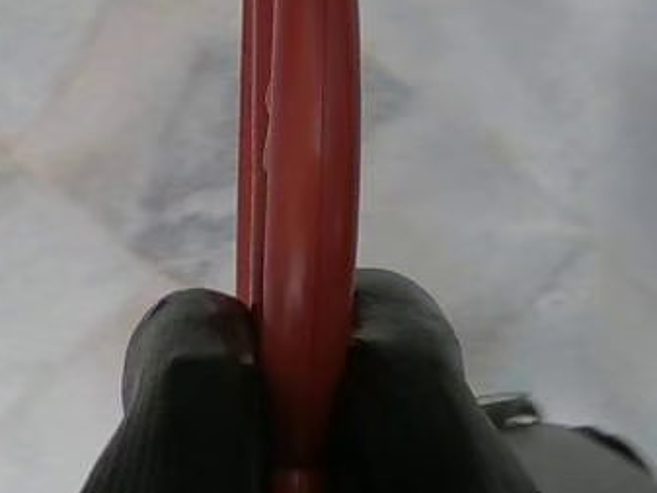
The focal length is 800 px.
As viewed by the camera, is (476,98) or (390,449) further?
(476,98)

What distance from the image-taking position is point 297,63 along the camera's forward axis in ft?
0.229

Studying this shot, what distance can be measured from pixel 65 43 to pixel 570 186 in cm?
41.1

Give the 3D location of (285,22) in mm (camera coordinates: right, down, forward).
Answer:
(-4, -20, 70)

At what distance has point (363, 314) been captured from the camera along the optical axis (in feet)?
0.253

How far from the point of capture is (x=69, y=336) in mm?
637

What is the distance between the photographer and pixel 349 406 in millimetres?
68

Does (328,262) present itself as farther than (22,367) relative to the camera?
No

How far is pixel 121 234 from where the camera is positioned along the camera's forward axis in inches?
24.94

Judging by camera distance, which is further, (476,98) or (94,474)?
(476,98)

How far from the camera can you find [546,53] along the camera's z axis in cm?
61.7

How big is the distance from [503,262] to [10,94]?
0.419m

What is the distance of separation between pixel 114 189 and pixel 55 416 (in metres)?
0.196

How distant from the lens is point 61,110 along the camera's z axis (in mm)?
632

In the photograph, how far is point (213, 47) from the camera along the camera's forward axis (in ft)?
2.049

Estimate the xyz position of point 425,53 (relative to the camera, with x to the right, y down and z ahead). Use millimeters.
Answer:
(72, -146, 620)

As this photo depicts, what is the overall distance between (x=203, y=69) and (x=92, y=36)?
0.097 meters

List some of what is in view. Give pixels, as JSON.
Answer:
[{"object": "red plastic hanger", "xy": [301, 98]}]
